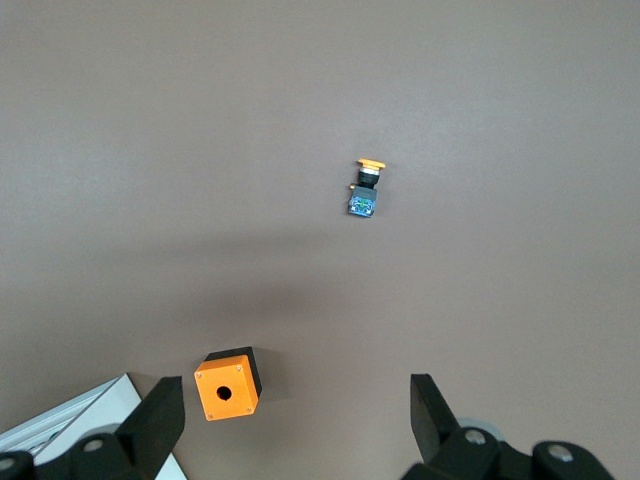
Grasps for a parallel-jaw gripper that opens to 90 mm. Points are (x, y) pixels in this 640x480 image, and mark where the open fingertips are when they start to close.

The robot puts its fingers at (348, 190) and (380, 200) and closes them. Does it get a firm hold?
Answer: Yes

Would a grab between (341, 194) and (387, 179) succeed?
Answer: Yes

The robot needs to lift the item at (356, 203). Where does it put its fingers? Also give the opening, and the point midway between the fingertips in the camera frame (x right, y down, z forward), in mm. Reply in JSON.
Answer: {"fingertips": [[347, 183], [383, 192]], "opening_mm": 53, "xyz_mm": [62, -77, 555]}

